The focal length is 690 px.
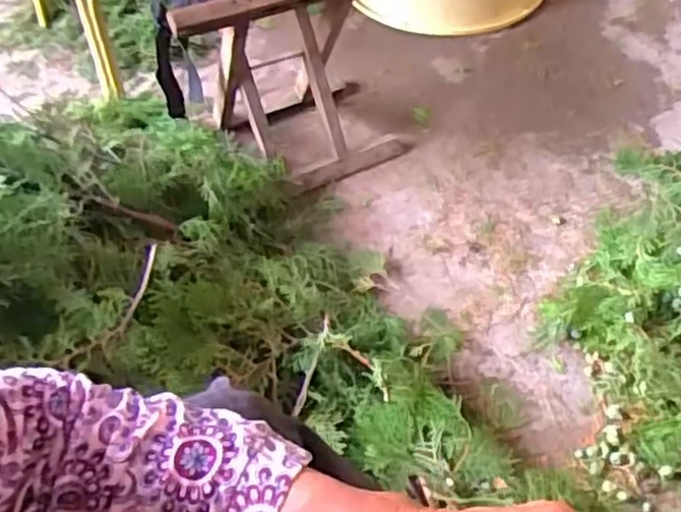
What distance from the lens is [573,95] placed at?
47.47 inches

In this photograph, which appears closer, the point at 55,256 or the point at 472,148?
the point at 55,256

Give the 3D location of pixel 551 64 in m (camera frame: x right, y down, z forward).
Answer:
(0.395, -0.359, 1.241)

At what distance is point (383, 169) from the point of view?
3.578ft

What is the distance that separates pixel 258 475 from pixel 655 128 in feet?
3.435

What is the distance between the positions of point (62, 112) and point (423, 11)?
643 mm

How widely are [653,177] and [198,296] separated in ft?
2.361

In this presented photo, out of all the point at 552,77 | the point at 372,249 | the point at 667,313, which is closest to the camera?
the point at 667,313

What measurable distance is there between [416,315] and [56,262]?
1.437 ft

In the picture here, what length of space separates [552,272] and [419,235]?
0.200 m

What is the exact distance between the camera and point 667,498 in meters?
0.754

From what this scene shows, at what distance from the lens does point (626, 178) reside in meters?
1.062

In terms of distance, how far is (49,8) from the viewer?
1.285 m

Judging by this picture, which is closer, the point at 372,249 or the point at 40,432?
the point at 40,432

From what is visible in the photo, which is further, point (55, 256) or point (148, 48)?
point (148, 48)

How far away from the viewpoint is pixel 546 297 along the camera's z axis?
3.061 ft

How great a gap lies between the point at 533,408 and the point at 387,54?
0.724 meters

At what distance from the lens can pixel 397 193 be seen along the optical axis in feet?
3.485

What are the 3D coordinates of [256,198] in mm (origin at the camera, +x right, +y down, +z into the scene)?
(-119, -83, 1003)

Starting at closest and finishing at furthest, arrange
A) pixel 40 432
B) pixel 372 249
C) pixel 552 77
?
pixel 40 432, pixel 372 249, pixel 552 77

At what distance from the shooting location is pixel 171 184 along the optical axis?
900 mm

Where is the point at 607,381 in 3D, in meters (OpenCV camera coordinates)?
(0.336, 0.157, 0.845)

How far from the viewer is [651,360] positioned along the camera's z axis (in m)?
0.818
